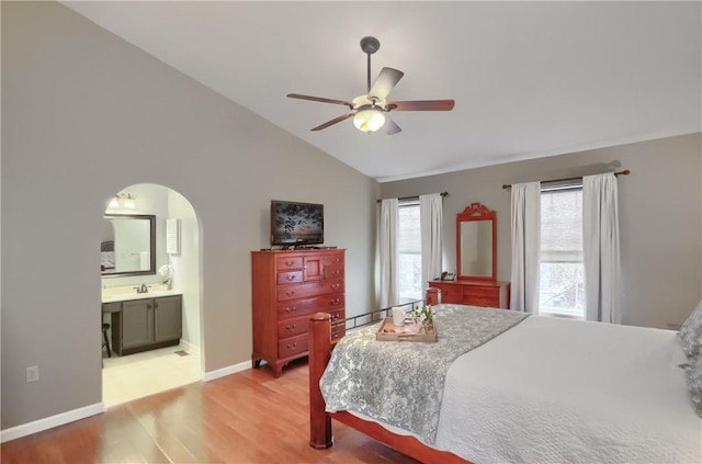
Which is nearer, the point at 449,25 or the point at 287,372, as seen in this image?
the point at 449,25

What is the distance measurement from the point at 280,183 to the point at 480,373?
340 centimetres

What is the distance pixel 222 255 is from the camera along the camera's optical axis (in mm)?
3869

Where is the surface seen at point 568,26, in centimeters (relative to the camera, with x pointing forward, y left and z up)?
(239, -152, 143)

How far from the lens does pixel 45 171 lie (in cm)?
280

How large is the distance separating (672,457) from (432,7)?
269 centimetres

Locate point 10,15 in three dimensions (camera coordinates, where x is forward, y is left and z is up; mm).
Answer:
(2637, 2625, 1666)

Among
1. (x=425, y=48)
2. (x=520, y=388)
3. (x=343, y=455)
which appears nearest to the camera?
(x=520, y=388)

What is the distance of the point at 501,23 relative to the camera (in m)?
2.44

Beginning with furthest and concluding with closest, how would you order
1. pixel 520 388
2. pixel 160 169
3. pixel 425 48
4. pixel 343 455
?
1. pixel 160 169
2. pixel 425 48
3. pixel 343 455
4. pixel 520 388

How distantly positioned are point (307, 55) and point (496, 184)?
3.08 metres

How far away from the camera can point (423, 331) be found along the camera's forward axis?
2283 millimetres

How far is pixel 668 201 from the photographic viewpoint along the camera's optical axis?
359cm

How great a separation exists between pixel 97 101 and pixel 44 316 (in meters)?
1.90

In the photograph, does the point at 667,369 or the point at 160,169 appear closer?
the point at 667,369

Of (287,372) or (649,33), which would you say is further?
(287,372)

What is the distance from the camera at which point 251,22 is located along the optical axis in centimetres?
273

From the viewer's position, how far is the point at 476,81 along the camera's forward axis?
122 inches

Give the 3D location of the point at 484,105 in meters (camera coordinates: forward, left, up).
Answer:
(3.45, -1.34, 1.27)

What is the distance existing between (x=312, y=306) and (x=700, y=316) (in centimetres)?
336

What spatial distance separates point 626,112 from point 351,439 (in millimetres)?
3860

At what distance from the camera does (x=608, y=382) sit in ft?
5.38

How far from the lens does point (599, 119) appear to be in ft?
11.4
